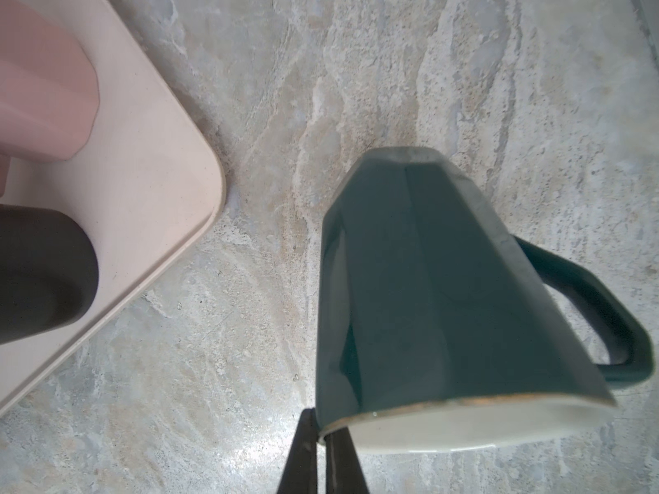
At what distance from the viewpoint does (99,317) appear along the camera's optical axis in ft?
0.664

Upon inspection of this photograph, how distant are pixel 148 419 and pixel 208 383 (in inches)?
2.31

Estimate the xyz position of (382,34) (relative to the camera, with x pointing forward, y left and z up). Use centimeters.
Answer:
(18.2, -3.3, 12.4)

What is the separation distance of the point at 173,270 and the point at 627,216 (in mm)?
295

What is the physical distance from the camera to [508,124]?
0.176 m

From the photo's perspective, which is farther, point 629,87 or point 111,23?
point 111,23

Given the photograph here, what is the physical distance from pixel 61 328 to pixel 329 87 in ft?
0.848

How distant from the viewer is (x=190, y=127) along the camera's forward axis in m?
0.187

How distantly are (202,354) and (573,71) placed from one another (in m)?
0.294

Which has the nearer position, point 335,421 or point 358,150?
point 335,421

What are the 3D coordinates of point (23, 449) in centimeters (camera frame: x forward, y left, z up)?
(21.5, 25.5, -15.7)

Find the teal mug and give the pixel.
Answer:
[433, 299]

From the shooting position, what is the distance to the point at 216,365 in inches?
7.80

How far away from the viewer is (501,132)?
177 mm

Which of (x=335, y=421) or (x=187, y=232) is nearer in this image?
(x=335, y=421)

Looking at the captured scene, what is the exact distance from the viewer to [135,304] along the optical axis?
203mm

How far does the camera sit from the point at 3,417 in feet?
0.704

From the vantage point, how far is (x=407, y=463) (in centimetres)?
18.6
